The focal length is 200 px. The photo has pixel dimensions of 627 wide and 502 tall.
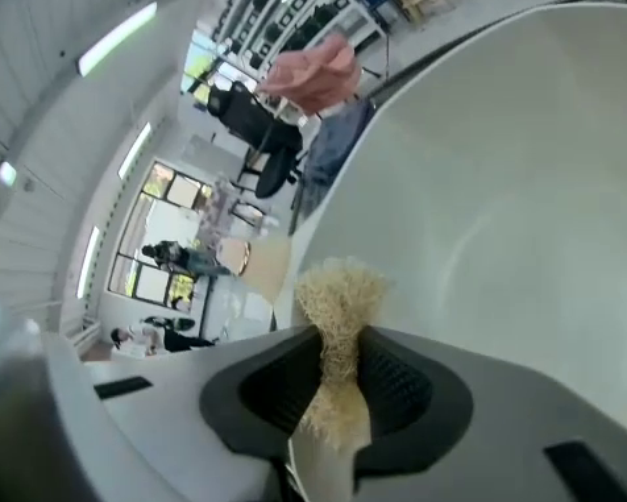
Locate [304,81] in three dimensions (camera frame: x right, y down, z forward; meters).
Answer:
(-0.103, -1.266, 1.200)

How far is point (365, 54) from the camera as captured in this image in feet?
6.12

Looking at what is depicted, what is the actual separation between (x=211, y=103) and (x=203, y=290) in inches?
192.19

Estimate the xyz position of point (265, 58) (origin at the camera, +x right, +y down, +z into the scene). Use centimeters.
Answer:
(-90.9, -310.0, 241.7)

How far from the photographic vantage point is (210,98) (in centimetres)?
125.1

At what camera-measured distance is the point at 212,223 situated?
2.28m

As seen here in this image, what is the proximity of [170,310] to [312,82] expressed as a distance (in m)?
5.96

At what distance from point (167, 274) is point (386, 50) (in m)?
6.49

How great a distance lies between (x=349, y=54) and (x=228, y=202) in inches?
83.77

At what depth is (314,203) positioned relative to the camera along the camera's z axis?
1.220 feet

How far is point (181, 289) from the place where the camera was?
5.02m

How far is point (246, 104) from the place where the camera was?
1246mm

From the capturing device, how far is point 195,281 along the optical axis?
16.592 ft

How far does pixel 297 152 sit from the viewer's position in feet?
4.44

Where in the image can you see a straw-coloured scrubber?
[339,291]
